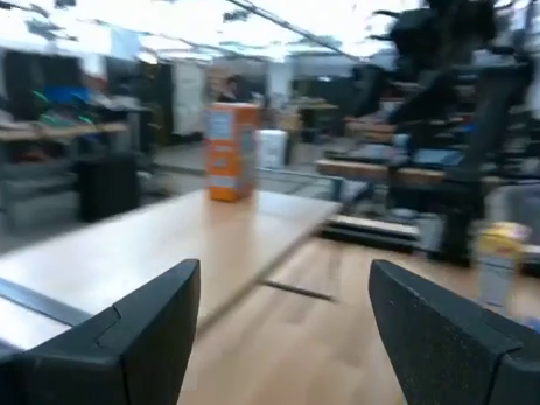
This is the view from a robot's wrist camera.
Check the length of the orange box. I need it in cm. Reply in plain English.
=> The overall length of the orange box works out to 12.2 centimetres.
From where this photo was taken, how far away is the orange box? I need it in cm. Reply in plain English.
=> The z-distance from the camera to the orange box is 46.1 centimetres.
